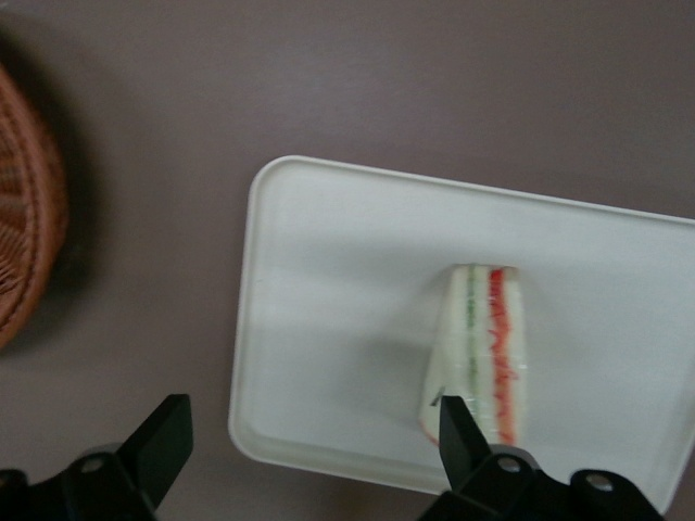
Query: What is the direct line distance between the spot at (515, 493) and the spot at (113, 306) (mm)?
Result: 362 mm
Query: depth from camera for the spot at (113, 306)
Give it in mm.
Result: 362 mm
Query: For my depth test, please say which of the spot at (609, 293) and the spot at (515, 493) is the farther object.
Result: the spot at (609, 293)
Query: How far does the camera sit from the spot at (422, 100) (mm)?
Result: 304 mm
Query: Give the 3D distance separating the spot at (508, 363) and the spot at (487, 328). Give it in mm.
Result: 27 mm
